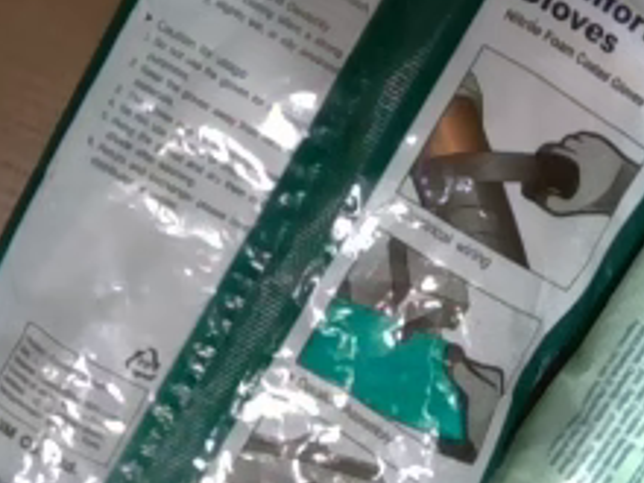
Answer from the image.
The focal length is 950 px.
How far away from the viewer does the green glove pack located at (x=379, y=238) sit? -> About 22.0 centimeters from the camera.
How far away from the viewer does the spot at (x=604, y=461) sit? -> About 22.5 centimeters from the camera.
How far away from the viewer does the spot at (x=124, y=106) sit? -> About 22.2 centimeters from the camera.
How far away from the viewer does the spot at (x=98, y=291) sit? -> About 22.9 centimeters from the camera.
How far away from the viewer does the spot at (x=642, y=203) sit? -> About 22.2 centimeters from the camera.
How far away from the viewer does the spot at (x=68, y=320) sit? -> About 23.1 centimeters from the camera.
